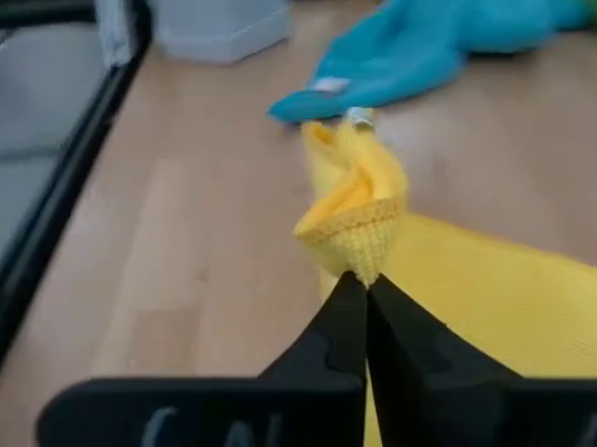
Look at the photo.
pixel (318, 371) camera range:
6 cm
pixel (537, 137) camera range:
25 cm
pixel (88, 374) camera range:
19 cm
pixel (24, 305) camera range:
23 cm
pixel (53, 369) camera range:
20 cm
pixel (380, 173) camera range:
13 cm
